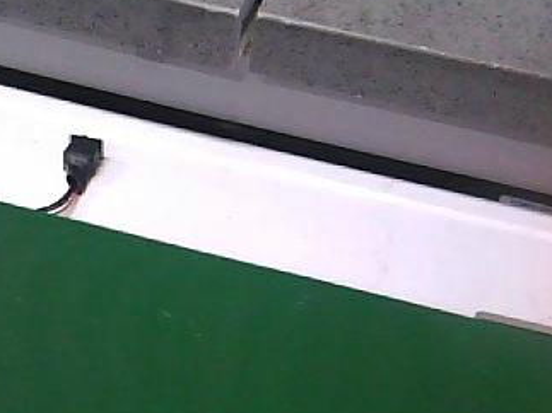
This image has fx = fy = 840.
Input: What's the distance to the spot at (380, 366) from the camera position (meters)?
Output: About 0.343 m from the camera.
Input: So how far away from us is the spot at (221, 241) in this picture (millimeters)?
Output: I'd say 482 mm.
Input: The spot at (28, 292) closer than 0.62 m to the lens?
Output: yes
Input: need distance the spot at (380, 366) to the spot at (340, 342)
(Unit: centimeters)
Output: 1.9 cm or so.
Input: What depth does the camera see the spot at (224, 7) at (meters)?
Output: It's about 0.488 m away.
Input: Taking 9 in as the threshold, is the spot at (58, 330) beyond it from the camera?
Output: yes
